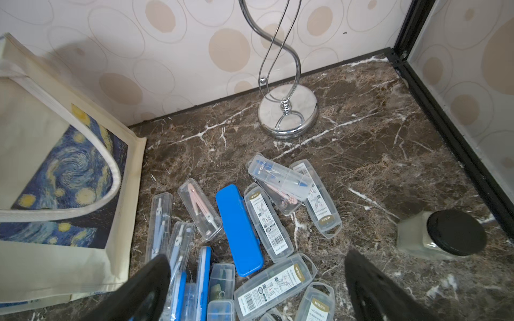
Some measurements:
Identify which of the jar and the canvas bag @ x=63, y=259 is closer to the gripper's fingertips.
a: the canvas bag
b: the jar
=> b: the jar
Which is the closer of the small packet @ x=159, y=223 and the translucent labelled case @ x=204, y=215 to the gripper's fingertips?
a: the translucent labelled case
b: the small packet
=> a: the translucent labelled case
